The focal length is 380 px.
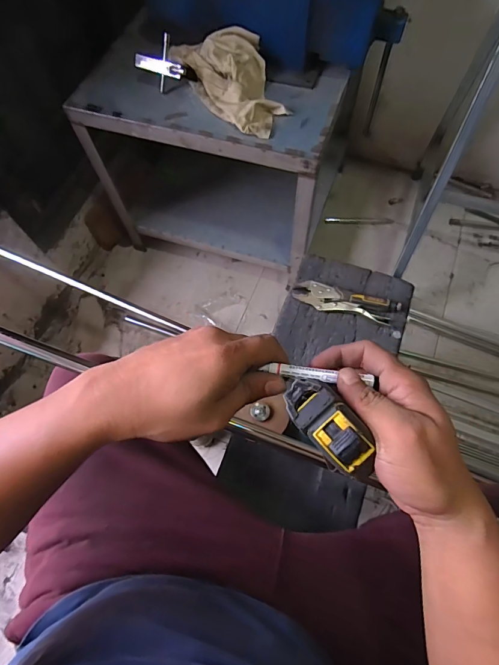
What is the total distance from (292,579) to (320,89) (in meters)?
0.936

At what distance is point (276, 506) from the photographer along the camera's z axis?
0.633 metres

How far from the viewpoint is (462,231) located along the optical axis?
131.3 cm

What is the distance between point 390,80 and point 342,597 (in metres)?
1.380

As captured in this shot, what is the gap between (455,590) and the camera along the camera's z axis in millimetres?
270

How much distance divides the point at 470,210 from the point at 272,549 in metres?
1.357

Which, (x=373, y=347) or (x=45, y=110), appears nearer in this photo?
(x=373, y=347)

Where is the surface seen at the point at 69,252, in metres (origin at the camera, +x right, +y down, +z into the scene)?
(-0.588, -0.262, 1.230)

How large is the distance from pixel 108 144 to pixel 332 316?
3.278 ft

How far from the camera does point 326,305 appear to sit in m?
0.789

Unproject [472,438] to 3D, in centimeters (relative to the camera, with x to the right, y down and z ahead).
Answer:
(59.6, 28.3, 100.5)

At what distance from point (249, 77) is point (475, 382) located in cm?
104.9

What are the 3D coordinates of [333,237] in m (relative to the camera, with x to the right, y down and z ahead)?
(0.298, -0.336, 1.329)

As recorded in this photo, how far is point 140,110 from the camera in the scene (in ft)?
2.809

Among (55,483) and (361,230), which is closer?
(55,483)

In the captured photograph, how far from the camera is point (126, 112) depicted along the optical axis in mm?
849

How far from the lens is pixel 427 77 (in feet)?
3.735

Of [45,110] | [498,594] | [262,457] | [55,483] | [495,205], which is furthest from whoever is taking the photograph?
[495,205]

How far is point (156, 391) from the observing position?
27.4 cm

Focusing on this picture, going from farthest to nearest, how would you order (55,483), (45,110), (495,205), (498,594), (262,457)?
(495,205) > (45,110) > (262,457) > (55,483) > (498,594)

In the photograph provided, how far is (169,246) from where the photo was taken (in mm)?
1342

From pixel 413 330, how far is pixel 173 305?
77.4 centimetres

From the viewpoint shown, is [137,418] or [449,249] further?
[449,249]
